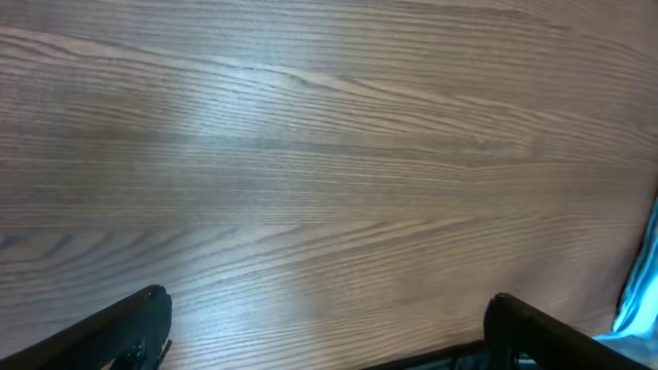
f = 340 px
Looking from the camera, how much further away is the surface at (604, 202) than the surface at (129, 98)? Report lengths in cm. 31.4 cm more distance.
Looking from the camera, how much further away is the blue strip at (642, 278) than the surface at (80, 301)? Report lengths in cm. 37.9 cm more distance.
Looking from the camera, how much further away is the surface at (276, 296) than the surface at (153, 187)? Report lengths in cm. 6.9 cm more distance.
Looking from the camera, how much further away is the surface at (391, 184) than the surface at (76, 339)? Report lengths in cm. 34.5 cm more distance.
